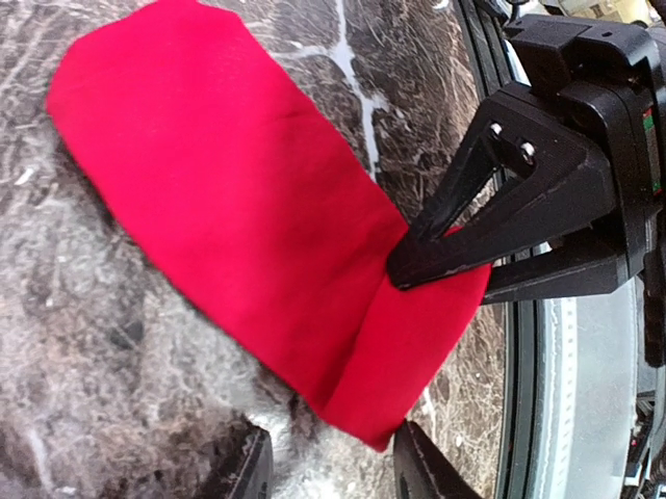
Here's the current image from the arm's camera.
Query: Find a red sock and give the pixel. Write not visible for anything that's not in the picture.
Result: (229,208)
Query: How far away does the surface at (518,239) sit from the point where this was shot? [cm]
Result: 9.0 centimeters.
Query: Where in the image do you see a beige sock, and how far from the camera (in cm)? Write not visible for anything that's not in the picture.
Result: not visible
